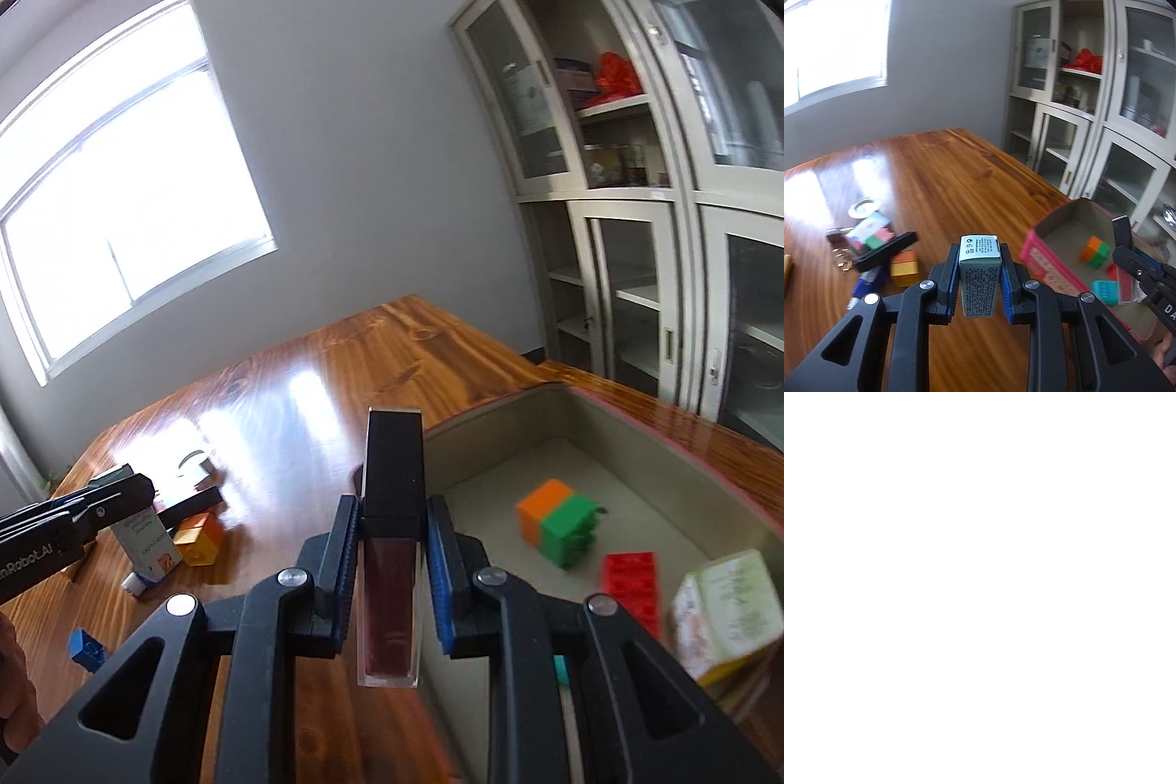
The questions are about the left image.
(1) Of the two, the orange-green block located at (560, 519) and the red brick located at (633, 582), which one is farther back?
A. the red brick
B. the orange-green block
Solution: B
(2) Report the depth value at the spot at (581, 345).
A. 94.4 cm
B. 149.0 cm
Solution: B
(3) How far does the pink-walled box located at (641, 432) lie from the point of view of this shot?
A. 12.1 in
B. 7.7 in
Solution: B
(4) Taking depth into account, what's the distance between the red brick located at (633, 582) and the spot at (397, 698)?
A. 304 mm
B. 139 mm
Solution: B
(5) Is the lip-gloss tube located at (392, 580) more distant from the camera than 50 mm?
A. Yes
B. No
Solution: A
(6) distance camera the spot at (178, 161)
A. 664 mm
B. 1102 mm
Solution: B
